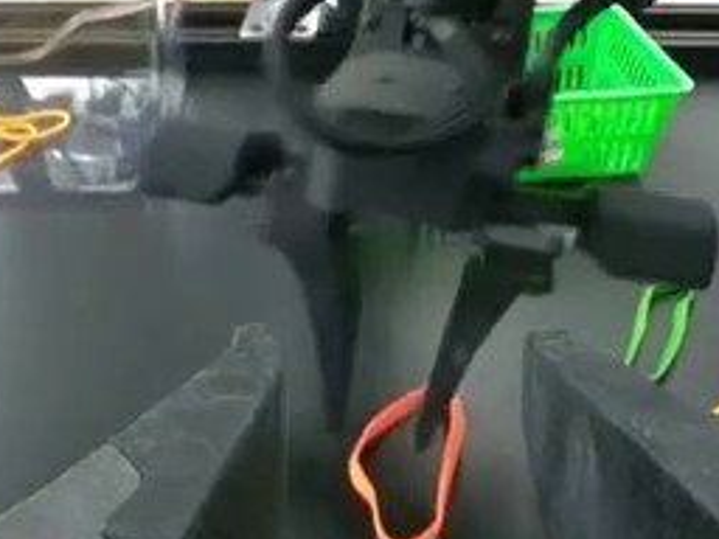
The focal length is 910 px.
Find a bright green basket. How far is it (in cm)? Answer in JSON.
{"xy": [608, 130], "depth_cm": 46.3}
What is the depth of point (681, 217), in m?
0.270
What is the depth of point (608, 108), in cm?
45.4
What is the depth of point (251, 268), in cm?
43.0
